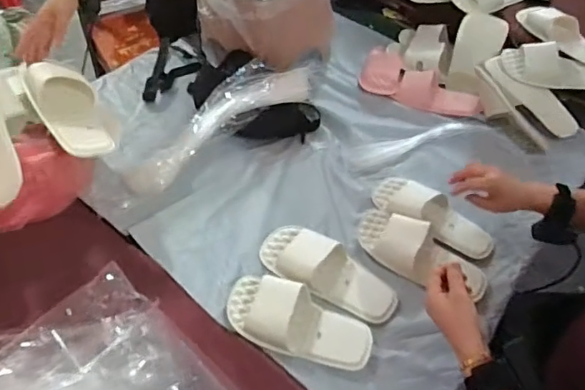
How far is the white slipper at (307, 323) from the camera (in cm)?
80.2
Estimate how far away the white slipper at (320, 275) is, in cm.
87.3
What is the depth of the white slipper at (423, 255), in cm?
90.1
